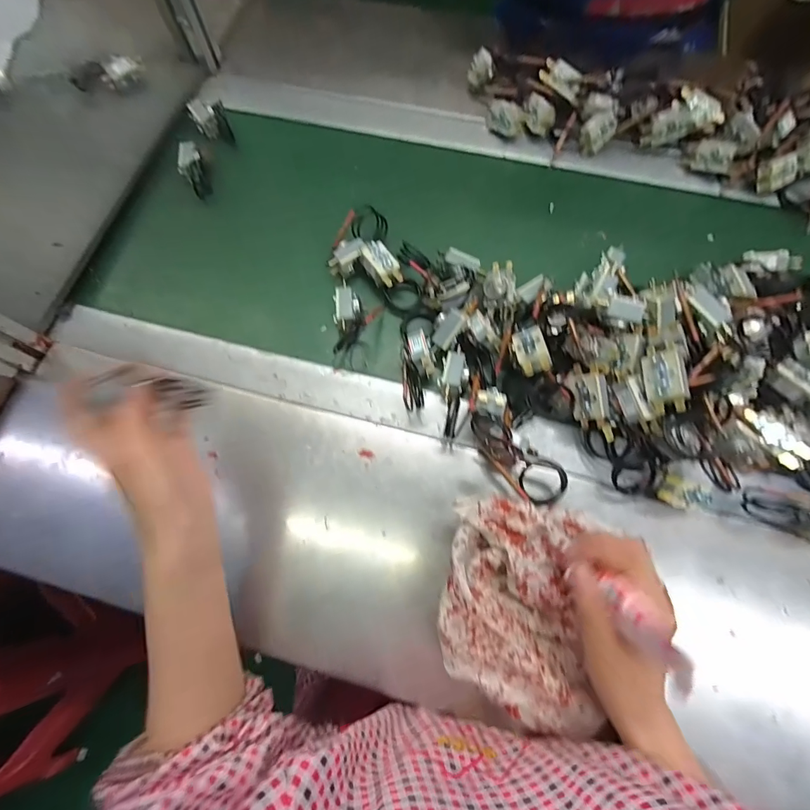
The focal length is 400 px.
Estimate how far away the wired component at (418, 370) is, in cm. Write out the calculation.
Edges: (418, 327), (419, 411)
Actual size ≈ 8.5 cm
Size in the image = √((419 − 418)² + (411 − 327)²) = 84 px
Distance from the camera = focal length × actual size / size in the image = 400 × 8.5 / 84 = 40.5 cm
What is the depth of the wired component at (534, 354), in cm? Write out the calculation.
Edges: (522, 328), (538, 373)
Actual size ≈ 4.5 cm
Size in the image = √((538 − 522)² + (373 − 328)²) = 48 px
Distance from the camera = focal length × actual size / size in the image = 400 × 4.5 / 48 = 37.5 cm
